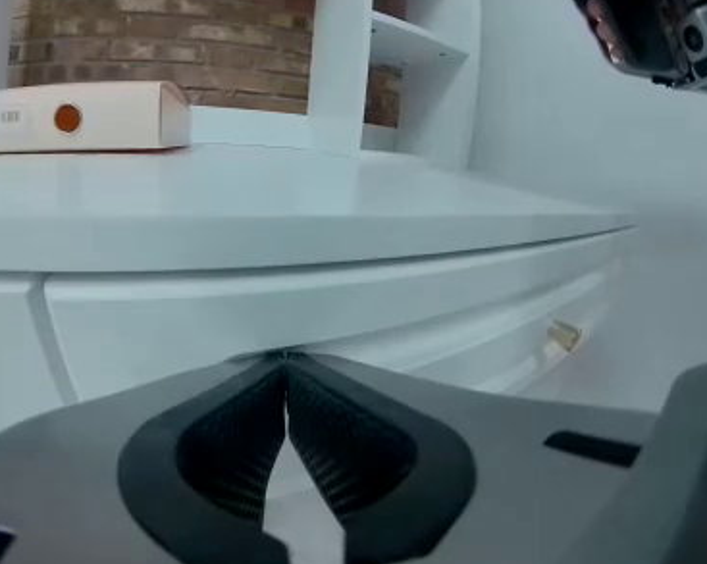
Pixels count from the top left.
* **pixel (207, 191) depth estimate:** 3.8 inches
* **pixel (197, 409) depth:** 2.6 inches
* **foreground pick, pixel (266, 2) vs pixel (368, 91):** Pixel (266, 2)
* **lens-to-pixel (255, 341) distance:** 3.9 inches
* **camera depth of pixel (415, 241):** 4.5 inches
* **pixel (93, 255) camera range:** 2.1 inches
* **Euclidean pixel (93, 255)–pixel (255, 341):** 2.4 inches
